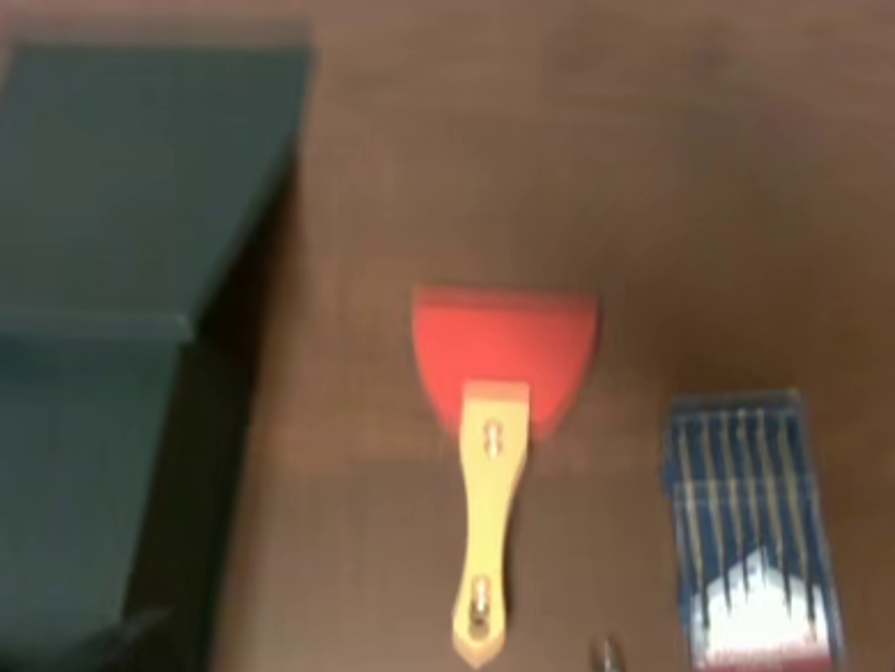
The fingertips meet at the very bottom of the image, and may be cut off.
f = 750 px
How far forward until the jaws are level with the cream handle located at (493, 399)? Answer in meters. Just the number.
0.274

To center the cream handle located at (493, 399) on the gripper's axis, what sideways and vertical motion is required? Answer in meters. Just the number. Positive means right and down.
[-0.024, 0.089]

